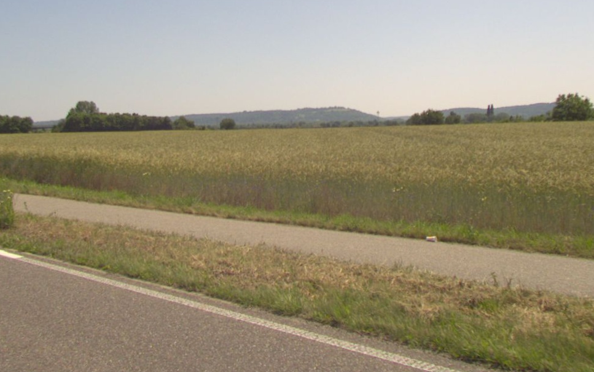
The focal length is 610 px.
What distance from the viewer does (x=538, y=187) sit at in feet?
38.5

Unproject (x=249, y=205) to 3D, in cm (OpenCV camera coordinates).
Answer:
(-118, 46, 1526)

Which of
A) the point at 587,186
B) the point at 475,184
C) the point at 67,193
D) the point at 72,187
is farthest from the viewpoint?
the point at 72,187

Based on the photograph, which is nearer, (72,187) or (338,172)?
(338,172)

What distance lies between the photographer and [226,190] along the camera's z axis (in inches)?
636

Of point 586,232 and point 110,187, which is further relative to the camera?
point 110,187

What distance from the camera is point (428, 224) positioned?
11.3 m

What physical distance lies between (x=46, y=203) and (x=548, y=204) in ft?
40.7

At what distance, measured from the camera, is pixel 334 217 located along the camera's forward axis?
13.8 m

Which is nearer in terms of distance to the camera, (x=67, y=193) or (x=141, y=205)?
(x=141, y=205)

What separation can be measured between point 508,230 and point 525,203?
0.88 meters

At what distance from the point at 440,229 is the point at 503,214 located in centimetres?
146

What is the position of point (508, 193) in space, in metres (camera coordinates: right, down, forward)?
(3.85, 0.11, 11.37)

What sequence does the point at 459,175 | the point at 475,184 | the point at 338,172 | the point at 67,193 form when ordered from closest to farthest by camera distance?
the point at 475,184 < the point at 459,175 < the point at 338,172 < the point at 67,193

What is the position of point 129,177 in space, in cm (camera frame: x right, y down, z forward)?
(-506, -26, 1843)

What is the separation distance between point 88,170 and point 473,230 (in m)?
13.4

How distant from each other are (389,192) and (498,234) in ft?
9.48

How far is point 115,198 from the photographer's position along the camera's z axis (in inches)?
651

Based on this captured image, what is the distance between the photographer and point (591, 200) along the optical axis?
1080 centimetres

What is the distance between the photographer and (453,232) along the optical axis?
10972 mm

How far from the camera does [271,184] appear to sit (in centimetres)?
1547

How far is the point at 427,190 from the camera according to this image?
1298cm

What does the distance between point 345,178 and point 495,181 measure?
3.30 meters
